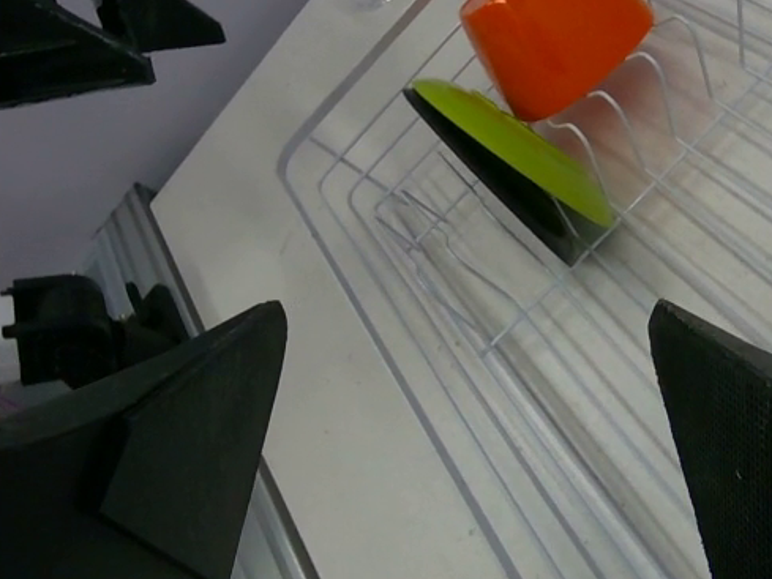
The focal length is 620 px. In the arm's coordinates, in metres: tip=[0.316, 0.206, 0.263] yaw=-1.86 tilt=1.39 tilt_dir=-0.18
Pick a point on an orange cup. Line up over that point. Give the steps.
Orange cup: pixel (556, 18)
Going straight down, the gripper lands at: (704, 431)
Error right in the image ≈ -0.018 m
Error up in the image ≈ 0.213 m
Image right, in the arm's axes = (cos(yaw), sin(yaw)) = (cos(-1.86), sin(-1.86)) = (-0.285, -0.958)
Image up, in the arm's axes = (-sin(yaw), cos(yaw)) = (0.958, -0.285)
Move = error right × image right + error up × image up = -0.018 × (-0.285, -0.958) + 0.213 × (0.958, -0.285) = (0.209, -0.043) m
New position = tip + move = (0.316, 0.206) + (0.209, -0.043) = (0.525, 0.163) m
Distance to move = √(0.209² + (-0.043)²) = 0.213 m
Lined up before moving (within 0.02 m)? 0.213 ≥ 0.02, so no
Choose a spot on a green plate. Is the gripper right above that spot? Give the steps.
Green plate: pixel (468, 109)
Going straight down, the gripper lands at: (704, 431)
Error right in the image ≈ -0.062 m
Error up in the image ≈ 0.150 m
Image right, in the arm's axes = (cos(yaw), sin(yaw)) = (cos(-1.86), sin(-1.86)) = (-0.285, -0.958)
Image up, in the arm's axes = (-sin(yaw), cos(yaw)) = (0.958, -0.285)
Move = error right × image right + error up × image up = -0.062 × (-0.285, -0.958) + 0.150 × (0.958, -0.285) = (0.161, 0.017) m
New position = tip + move = (0.316, 0.206) + (0.161, 0.017) = (0.477, 0.223) m
Distance to move = √(0.161² + 0.017²) = 0.162 m
Lined up (within 0.02 m)? 0.162 ≥ 0.02, so no
